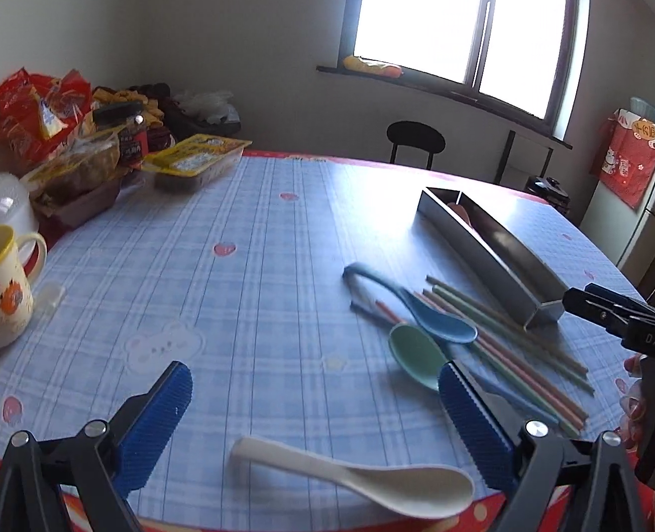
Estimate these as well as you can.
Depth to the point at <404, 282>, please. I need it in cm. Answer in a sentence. In camera coordinates, the point at <404, 282> has a depth of 32.4cm.
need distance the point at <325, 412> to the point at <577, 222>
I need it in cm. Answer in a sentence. The actual distance between the point at <325, 412> and the point at <577, 222> is close to 229.9cm.
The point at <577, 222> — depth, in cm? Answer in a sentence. From where the picture was taken, the point at <577, 222> is about 162.5cm away.
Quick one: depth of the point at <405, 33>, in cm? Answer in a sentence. The range from the camera to the point at <405, 33> is 113.2cm.
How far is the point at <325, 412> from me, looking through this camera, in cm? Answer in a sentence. In camera coordinates, the point at <325, 412> has a depth of 19.4cm.
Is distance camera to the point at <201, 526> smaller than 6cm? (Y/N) N
